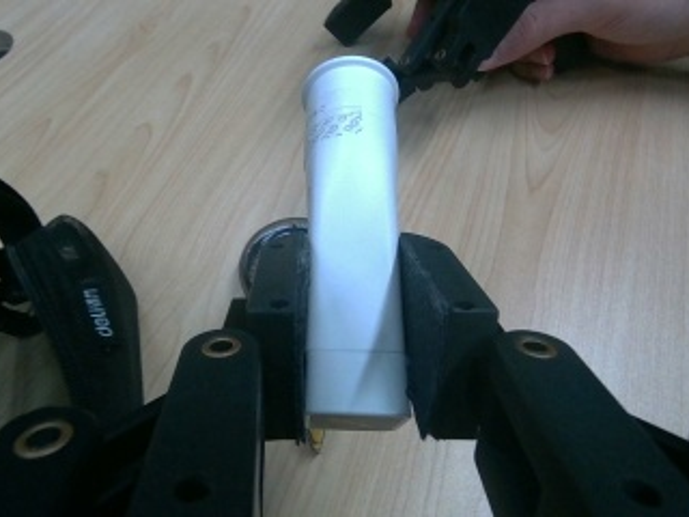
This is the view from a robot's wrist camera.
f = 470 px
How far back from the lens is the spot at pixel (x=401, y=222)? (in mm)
238 mm.
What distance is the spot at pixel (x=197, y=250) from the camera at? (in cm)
22.7 cm.
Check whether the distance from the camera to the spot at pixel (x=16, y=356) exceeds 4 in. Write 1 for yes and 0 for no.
1
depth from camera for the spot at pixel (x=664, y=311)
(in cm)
21.5 cm.
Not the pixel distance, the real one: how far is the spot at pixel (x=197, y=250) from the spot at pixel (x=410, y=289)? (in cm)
15.8 cm.
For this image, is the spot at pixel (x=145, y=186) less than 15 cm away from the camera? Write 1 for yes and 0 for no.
0
